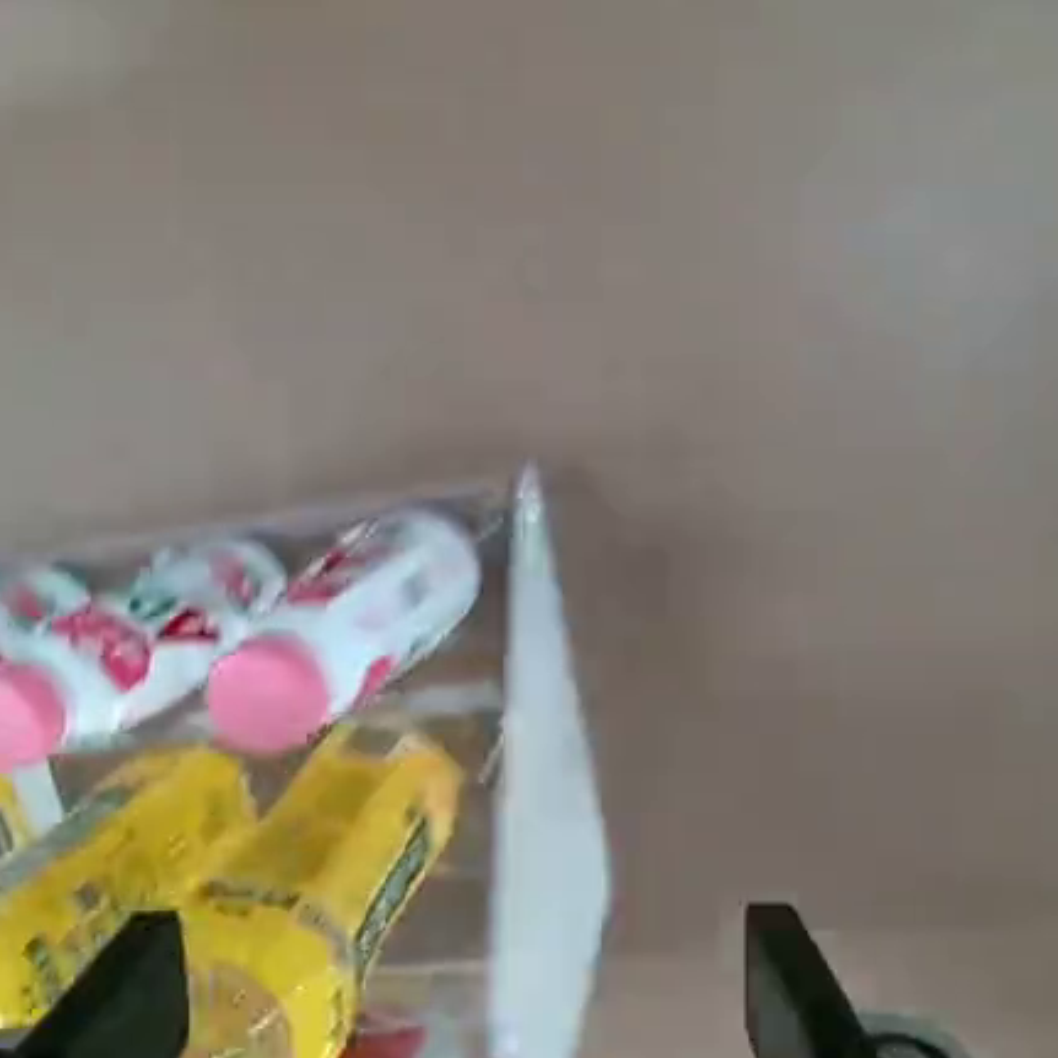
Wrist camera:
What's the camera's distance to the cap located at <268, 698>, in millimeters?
325 millimeters
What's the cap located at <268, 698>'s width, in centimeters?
4.1 centimeters
